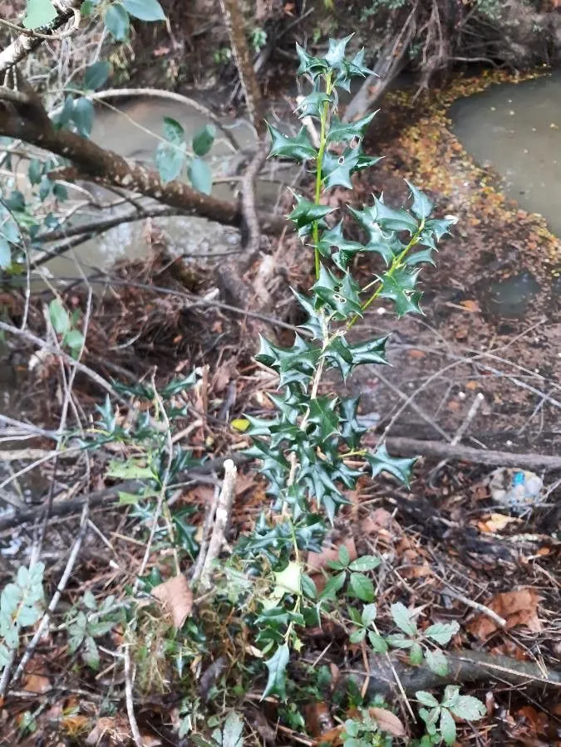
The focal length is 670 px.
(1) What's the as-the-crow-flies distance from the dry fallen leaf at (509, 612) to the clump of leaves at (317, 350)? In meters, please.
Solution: around 0.57 m
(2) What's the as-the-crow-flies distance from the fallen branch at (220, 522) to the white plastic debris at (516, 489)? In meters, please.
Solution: around 0.54 m
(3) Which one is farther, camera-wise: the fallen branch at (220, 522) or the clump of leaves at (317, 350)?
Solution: the fallen branch
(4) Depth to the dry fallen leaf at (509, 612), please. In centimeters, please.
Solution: around 97 cm
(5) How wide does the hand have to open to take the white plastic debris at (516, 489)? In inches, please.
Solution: around 3 in
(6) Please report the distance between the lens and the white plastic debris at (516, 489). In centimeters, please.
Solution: around 114 cm
